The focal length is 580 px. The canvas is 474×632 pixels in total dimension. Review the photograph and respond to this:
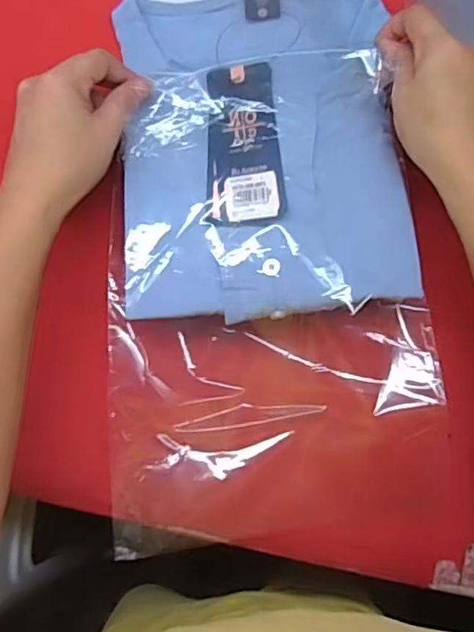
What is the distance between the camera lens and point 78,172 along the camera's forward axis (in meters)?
0.367

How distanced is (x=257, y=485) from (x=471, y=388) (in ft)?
0.565

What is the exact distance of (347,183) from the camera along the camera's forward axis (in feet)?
1.284

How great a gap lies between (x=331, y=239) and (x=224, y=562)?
0.517m

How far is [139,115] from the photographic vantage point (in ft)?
1.329

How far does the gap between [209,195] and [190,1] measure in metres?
0.161

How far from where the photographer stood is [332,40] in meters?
0.406

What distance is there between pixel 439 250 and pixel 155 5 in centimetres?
28.3

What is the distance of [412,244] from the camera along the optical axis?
1.294 ft

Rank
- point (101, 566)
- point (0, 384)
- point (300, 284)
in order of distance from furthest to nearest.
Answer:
point (101, 566) > point (300, 284) > point (0, 384)

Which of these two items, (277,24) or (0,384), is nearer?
(0,384)

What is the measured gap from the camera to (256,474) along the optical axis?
1.307 feet

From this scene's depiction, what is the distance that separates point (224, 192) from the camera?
0.383 metres

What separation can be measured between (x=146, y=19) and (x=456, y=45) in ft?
0.752

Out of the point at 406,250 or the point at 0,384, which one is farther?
the point at 406,250

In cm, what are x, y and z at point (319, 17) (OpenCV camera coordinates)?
(6.1, -21.9, 40.8)

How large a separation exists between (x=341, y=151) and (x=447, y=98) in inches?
3.07

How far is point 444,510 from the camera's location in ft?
1.401

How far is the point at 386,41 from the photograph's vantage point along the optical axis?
391 millimetres

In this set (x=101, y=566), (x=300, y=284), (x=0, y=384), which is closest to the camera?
(x=0, y=384)

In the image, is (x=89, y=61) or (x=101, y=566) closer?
(x=89, y=61)

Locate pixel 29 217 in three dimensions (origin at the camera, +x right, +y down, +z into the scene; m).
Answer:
(-0.125, -0.061, 0.352)

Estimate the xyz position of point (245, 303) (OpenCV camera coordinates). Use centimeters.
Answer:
(0.6, -0.9, 37.7)
